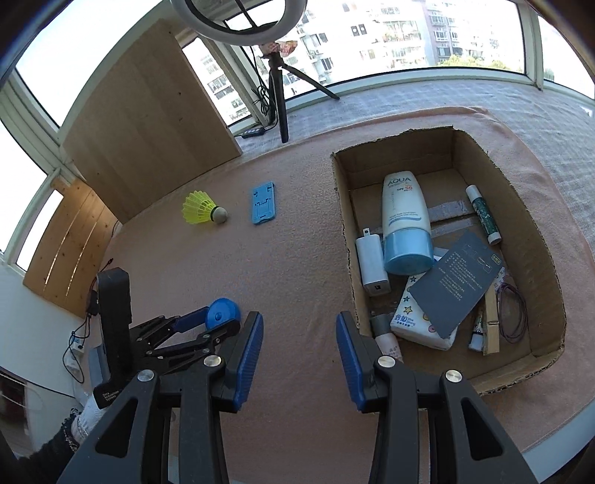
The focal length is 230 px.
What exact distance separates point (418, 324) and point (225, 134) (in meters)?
0.497

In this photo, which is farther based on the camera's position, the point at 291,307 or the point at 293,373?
the point at 291,307

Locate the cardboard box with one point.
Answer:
(536, 223)

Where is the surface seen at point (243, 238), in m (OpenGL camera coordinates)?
(-0.080, 0.030, -0.329)

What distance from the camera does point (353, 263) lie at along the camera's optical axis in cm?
17.9

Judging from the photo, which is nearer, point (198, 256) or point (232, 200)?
point (198, 256)

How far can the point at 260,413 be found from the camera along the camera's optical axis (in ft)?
0.649

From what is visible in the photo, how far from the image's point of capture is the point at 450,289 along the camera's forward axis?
151 millimetres

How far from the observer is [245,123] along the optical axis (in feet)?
1.754

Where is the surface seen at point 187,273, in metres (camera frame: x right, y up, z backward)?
(-0.183, -0.024, -0.347)

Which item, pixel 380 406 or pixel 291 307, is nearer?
pixel 380 406

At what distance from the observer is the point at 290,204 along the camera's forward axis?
1.054 feet

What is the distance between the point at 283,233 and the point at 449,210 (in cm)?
20.9

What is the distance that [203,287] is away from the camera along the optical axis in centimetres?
31.5

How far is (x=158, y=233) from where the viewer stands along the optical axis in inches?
18.31

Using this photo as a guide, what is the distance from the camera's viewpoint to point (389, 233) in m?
0.191

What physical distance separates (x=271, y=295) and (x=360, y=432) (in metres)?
0.177

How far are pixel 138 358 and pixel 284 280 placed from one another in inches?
7.11
